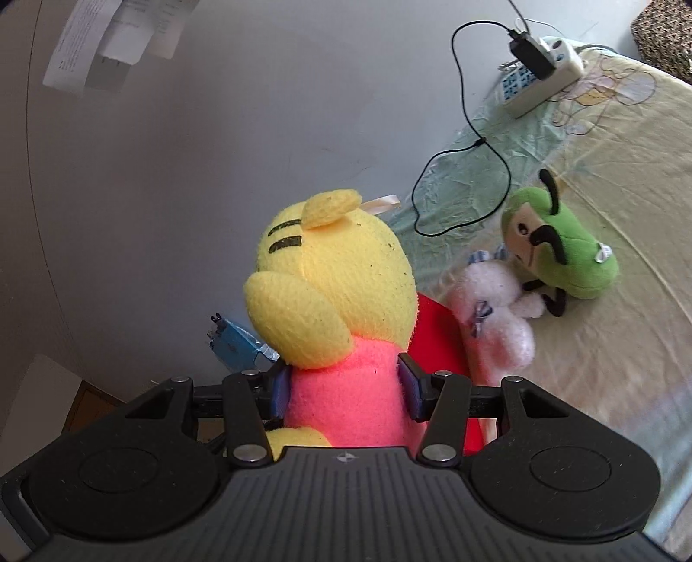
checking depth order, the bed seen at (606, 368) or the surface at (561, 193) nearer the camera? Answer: bed seen at (606, 368)
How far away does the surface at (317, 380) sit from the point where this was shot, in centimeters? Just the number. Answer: 10.5
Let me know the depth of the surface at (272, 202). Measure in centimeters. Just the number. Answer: 76.0
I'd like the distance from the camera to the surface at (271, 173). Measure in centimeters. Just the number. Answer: 70.4
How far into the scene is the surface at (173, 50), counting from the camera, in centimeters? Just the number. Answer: 35.0
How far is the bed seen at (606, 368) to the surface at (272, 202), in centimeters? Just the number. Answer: 74.0
